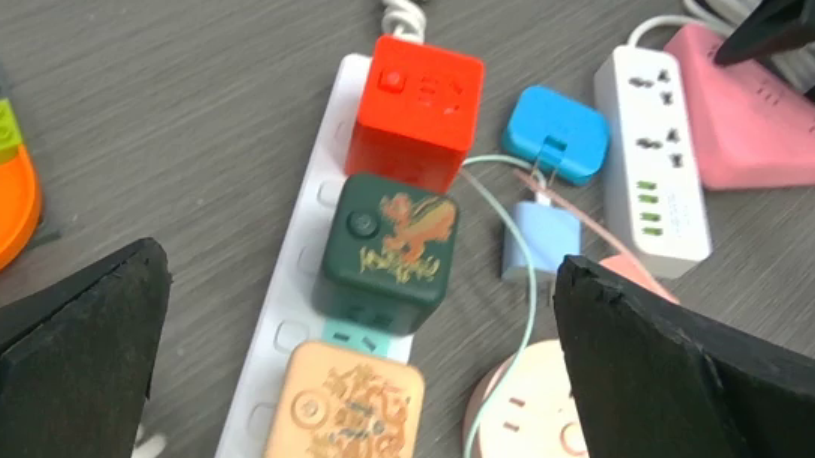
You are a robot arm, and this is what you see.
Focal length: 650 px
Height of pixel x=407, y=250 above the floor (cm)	8.9
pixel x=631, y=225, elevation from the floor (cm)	2.7
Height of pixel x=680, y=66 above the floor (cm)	2.8
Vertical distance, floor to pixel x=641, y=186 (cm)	2.7
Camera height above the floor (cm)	35.3
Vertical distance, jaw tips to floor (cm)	21.4
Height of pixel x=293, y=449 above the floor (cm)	8.8
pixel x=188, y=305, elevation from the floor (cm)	0.0
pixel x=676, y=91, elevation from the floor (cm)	3.4
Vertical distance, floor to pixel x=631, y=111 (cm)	3.1
